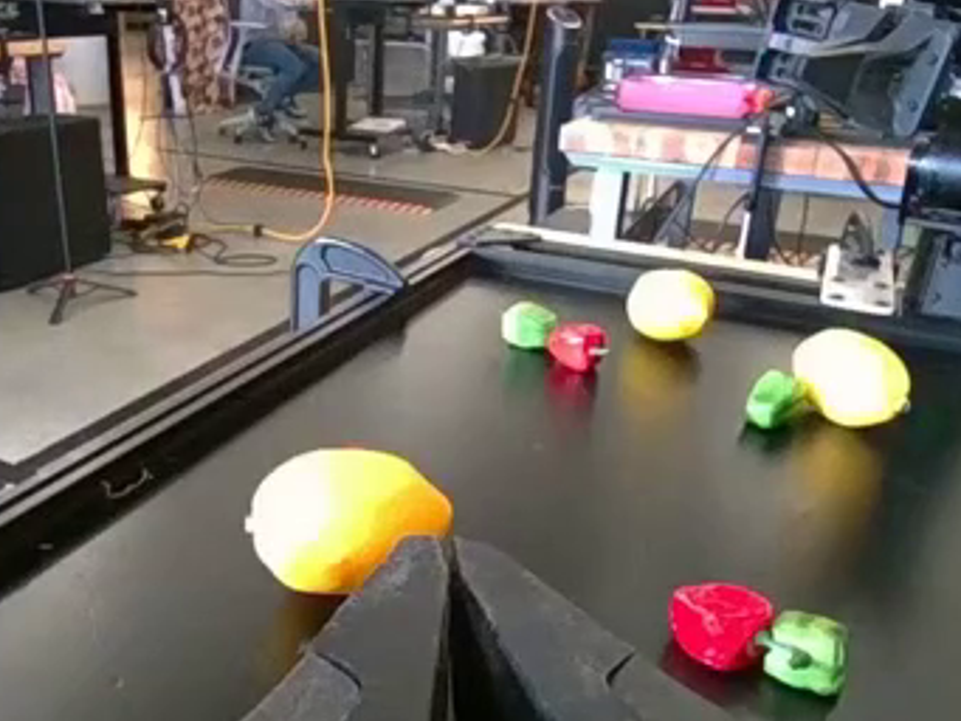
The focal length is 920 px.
In image terms, which way, left or right, should the gripper shift to go from the yellow lemon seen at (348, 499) over to the red pepper seen at (722, 612)?
(a) right
(b) left
(a)
Suppose each object is pasted where the other one was. Is the red pepper seen at (722, 612) now to the right or left of the yellow lemon?
(a) left
(b) right
(a)
Reading the photo row by row from the bottom, which of the yellow lemon or the red pepper seen at (722, 612) would you reach first?
(a) the red pepper
(b) the yellow lemon
(a)
